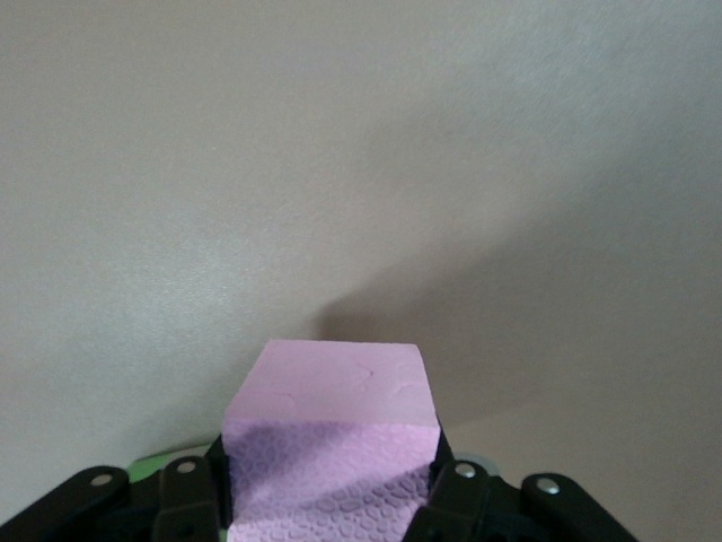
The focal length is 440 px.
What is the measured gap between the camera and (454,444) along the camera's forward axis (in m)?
0.214

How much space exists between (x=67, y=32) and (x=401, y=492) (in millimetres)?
231

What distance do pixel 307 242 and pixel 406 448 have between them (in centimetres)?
11.0

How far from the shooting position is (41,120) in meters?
0.198

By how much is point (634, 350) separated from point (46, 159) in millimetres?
287

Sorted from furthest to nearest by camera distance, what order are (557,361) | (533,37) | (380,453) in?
1. (557,361)
2. (533,37)
3. (380,453)

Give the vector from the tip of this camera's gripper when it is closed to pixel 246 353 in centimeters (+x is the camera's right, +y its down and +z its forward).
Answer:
(-4.7, -2.4, 4.7)

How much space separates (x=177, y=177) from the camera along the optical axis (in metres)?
0.199

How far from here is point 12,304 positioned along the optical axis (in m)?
0.213

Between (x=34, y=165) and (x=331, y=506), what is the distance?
0.201 metres

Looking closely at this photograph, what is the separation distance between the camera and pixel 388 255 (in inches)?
7.90

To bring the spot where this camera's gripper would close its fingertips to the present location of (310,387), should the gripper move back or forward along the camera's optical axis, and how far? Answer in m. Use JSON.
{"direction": "back", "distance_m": 0.028}

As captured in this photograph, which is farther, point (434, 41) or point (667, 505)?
point (667, 505)

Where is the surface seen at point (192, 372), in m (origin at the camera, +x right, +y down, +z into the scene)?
(-0.085, 0.047, 0.214)

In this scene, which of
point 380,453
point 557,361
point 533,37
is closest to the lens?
point 380,453

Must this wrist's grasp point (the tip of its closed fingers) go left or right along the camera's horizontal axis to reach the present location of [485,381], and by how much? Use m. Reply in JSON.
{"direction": "right", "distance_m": 0.068}

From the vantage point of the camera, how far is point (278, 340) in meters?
0.175

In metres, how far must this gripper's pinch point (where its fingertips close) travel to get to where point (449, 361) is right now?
0.070

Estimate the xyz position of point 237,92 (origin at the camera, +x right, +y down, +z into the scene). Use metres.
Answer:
(-0.056, -0.081, 0.192)

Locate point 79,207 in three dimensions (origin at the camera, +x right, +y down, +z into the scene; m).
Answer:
(-0.134, -0.032, 0.204)

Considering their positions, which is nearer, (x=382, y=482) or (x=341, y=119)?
(x=382, y=482)

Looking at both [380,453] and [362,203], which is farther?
[362,203]

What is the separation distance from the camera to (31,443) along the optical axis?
0.225 m

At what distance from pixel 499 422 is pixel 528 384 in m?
0.024

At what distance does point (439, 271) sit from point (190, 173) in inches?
4.82

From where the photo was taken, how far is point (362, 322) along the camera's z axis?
0.206m

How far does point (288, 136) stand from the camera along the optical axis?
19.4cm
